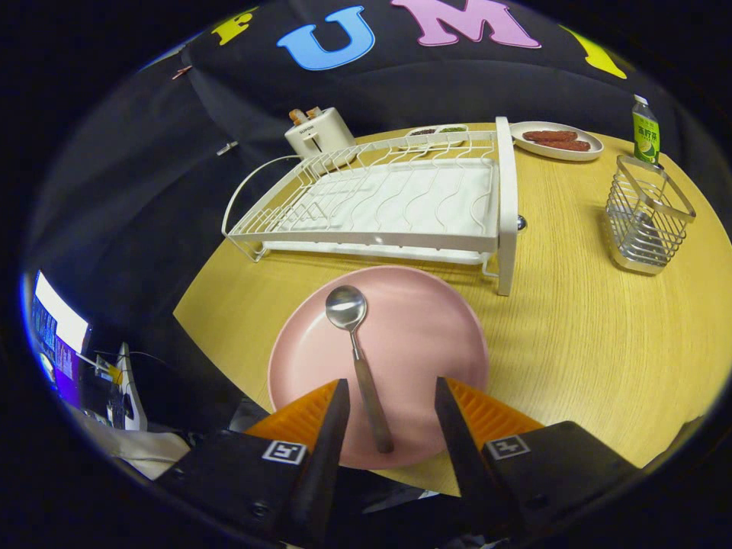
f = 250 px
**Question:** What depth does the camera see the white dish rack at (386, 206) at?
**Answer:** about 34.9 centimeters

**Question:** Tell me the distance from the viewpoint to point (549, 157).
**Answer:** about 29.5 centimeters

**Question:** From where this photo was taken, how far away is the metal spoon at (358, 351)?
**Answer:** about 20.9 centimeters

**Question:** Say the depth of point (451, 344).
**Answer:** about 17.9 centimeters

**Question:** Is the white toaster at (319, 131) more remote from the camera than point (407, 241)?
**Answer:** yes

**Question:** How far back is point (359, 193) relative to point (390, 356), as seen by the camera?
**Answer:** about 20.8 centimeters

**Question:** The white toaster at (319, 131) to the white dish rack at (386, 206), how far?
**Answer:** about 29.1 centimeters

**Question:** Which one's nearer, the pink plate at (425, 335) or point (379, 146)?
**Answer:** the pink plate at (425, 335)

